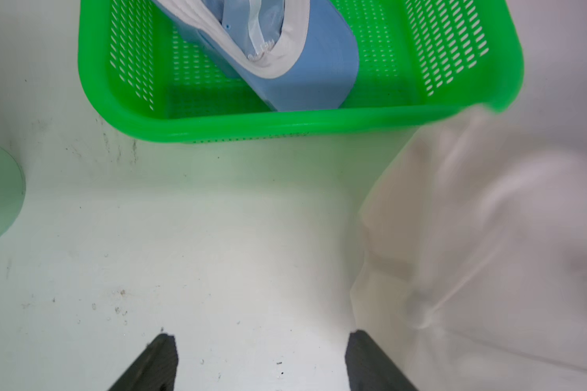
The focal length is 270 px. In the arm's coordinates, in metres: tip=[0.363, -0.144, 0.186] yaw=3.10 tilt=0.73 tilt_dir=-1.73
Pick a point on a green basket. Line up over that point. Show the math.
Green basket: pixel (427, 15)
Spot straight below the gripper: (245, 295)
Gap right in the picture ≈ 0.207 m
Gap up in the picture ≈ 0.290 m
Picture right, in the arm's axes = (cos(yaw), sin(yaw)) = (cos(3.10), sin(3.10)) = (-0.999, 0.042)
Picture up, in the arm's axes = (-sin(yaw), cos(yaw)) = (-0.042, -0.999)
Move = gap right × picture right + gap up × picture up = 0.207 × (-0.999, 0.042) + 0.290 × (-0.042, -0.999) = (-0.219, -0.281) m
Target = tip + move = (0.363, -0.144) + (-0.219, -0.281) = (0.144, -0.425) m
Length of the move = √((-0.219)² + (-0.281)²) = 0.356 m
Lined up before the move (within 0.02 m)? 0.356 ≥ 0.02, so no
